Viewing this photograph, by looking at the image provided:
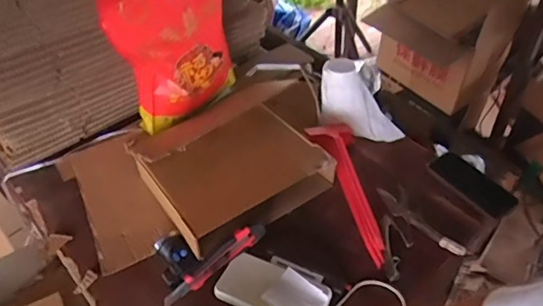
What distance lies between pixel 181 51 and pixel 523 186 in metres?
1.667

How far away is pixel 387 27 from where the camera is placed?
1.840 m

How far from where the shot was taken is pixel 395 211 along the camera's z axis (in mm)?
847

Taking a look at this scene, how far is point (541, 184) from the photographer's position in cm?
193.0

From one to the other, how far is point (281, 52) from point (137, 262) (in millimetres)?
675

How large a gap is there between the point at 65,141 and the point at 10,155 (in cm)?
9.8

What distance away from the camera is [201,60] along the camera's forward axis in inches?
37.31

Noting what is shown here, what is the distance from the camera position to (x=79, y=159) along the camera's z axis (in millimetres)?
959

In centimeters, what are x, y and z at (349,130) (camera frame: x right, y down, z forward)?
(16.5, -4.7, 100.1)

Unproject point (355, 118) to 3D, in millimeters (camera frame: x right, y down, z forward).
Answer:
(174, -72, 980)

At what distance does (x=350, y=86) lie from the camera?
950 mm

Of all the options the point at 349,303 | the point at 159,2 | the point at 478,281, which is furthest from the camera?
the point at 478,281

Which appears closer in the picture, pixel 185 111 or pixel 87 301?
pixel 87 301

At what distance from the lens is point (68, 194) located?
901mm

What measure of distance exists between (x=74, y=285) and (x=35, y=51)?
0.410 metres

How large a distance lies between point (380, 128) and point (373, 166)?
0.107 metres

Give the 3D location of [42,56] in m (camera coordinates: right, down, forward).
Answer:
(-0.412, -0.174, 0.876)

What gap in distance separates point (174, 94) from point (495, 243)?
1324mm

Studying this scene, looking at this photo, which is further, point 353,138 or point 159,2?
point 353,138

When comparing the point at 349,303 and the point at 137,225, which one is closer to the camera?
the point at 349,303

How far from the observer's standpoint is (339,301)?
0.727 metres

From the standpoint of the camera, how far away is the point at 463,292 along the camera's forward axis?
5.289 feet

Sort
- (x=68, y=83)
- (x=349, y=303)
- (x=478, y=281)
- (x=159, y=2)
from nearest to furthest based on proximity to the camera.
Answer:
1. (x=349, y=303)
2. (x=159, y=2)
3. (x=68, y=83)
4. (x=478, y=281)
